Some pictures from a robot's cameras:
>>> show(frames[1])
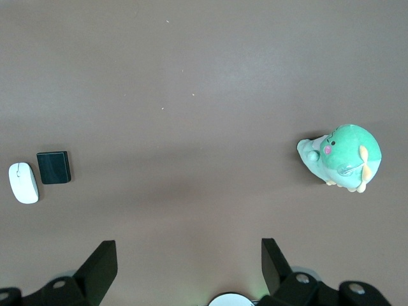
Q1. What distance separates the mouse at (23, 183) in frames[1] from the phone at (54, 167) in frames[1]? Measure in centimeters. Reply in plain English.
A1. 9.1 cm

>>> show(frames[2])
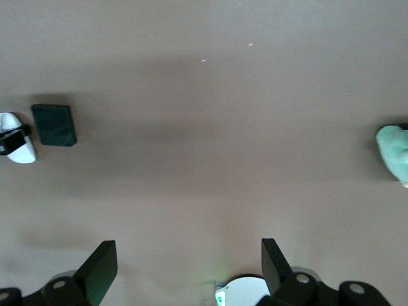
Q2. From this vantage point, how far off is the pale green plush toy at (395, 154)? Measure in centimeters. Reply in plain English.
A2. Roughly 40.5 cm.

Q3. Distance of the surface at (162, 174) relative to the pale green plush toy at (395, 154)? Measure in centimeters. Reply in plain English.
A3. 43.2 cm or so.

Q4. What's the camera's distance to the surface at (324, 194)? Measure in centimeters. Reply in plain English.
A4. The camera is 52.9 cm from the surface at (324, 194).

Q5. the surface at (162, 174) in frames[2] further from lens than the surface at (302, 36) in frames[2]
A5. yes

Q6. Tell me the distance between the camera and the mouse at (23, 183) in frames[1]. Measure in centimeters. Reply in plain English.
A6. Approximately 63.0 cm.

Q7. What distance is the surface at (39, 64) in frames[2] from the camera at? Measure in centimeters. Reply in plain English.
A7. Estimated at 45.1 cm.

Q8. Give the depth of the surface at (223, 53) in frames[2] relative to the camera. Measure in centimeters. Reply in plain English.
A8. Roughly 42.0 cm.

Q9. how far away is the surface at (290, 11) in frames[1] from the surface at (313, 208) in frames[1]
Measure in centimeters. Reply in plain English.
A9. approx 48.9 cm

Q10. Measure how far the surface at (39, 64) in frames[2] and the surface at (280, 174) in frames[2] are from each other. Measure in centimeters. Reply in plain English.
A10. I get 51.1 cm.

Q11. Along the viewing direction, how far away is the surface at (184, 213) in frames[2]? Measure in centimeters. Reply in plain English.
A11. Maybe 57.9 cm.

